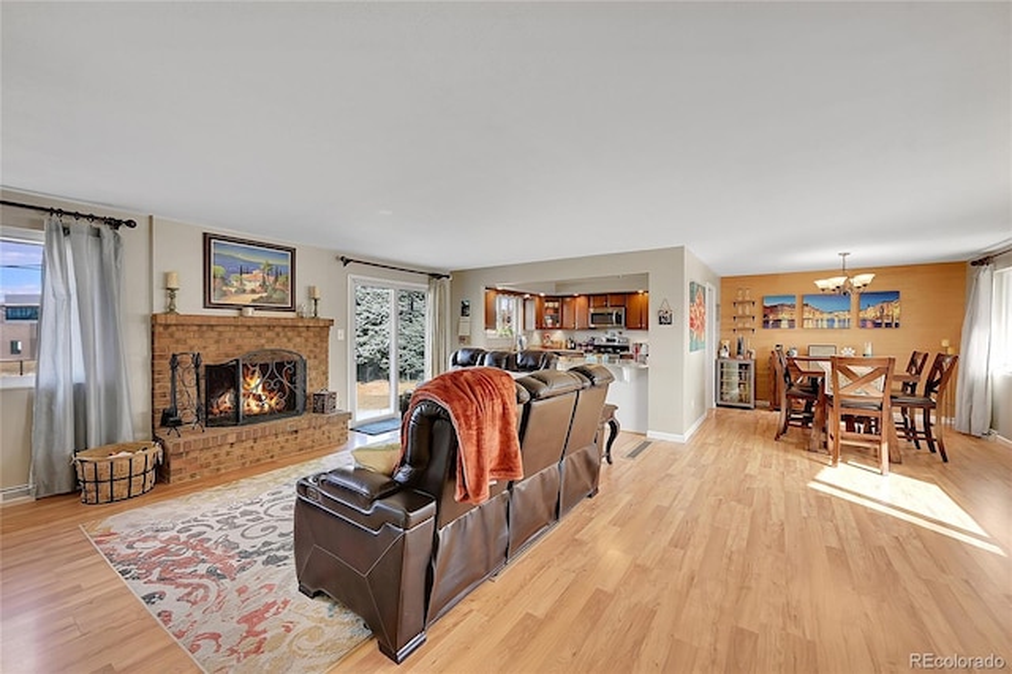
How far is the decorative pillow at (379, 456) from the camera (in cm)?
209.8
